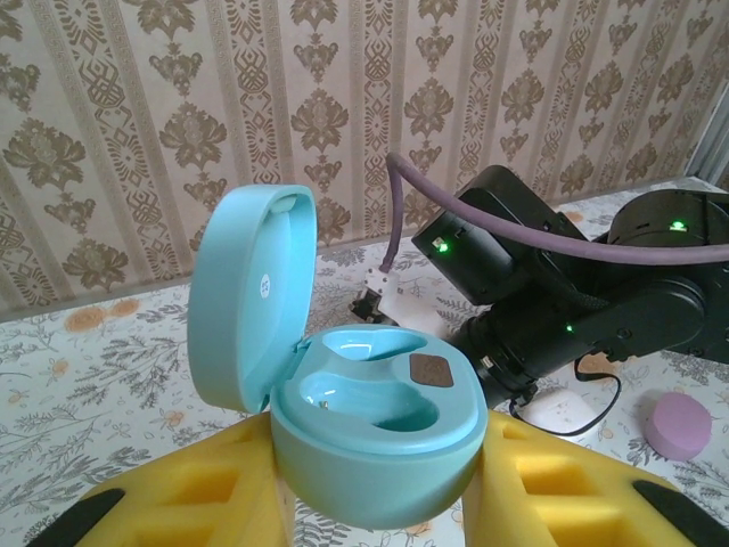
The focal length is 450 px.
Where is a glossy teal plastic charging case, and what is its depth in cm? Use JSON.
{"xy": [378, 407], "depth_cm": 8.4}
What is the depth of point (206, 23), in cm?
42.4
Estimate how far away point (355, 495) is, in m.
0.067
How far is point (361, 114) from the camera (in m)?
0.533
